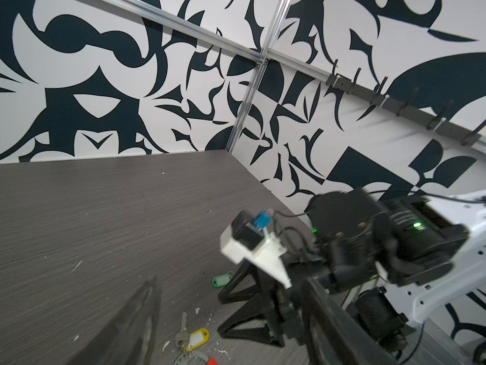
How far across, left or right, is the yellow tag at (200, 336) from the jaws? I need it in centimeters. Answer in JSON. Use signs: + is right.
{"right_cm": -4.9}
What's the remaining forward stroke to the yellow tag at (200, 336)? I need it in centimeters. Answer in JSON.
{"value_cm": 14.4}
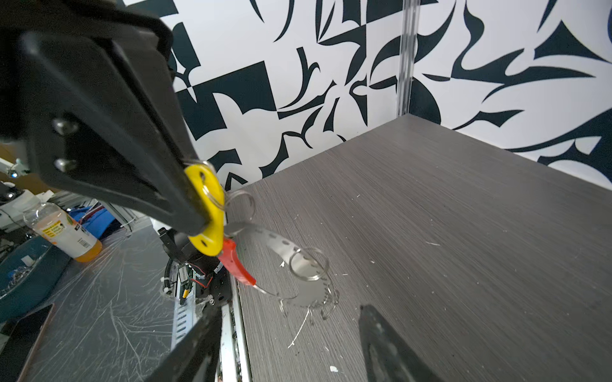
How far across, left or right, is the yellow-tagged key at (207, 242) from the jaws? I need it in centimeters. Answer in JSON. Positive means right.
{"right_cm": -4.3}
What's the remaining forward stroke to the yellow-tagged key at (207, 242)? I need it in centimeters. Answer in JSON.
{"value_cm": 2.8}
